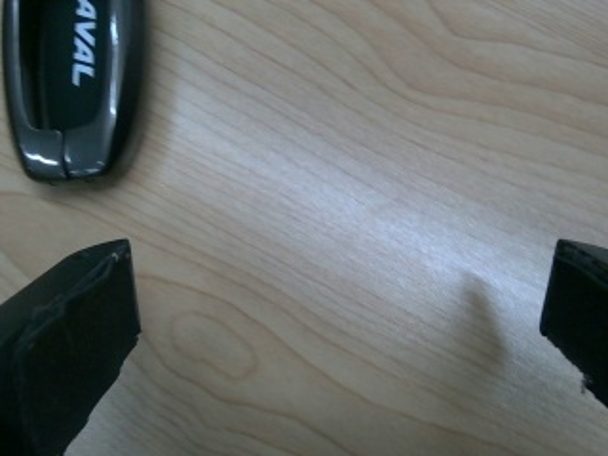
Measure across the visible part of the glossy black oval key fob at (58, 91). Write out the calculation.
True size ≈ 3.6 cm
Opposite edges: (6, 91), (139, 91)
Size in pixels = 139 - 6 = 133 px
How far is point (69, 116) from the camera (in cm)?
11.7
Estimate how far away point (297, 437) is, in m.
0.105
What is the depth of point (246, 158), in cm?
12.4
